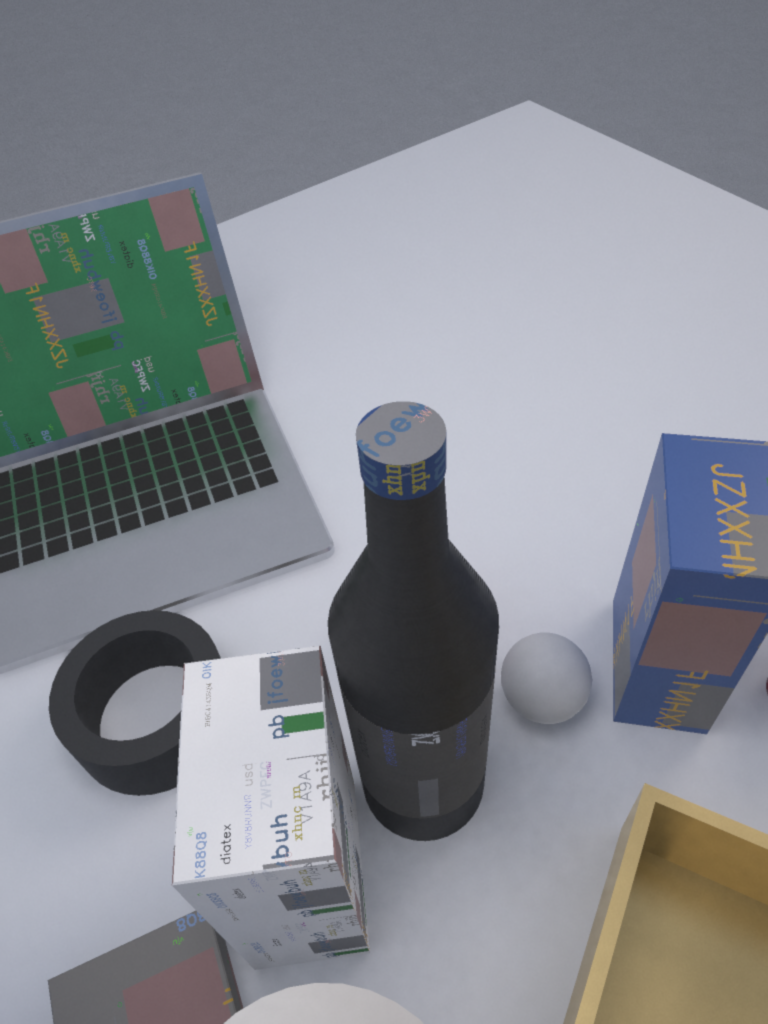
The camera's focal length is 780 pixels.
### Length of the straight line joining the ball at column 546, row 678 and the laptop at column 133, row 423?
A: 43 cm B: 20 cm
A

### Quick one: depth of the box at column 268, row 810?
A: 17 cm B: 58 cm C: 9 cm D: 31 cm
D

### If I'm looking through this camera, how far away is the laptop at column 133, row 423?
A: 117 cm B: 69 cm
B

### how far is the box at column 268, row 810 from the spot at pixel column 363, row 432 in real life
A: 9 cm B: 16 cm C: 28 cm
B

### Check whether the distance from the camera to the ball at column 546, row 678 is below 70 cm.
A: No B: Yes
B

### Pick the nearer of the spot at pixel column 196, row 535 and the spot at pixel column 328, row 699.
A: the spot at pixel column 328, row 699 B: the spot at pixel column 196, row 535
A

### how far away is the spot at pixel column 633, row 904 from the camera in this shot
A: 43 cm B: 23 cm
A

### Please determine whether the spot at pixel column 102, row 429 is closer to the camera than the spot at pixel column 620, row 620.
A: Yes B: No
B

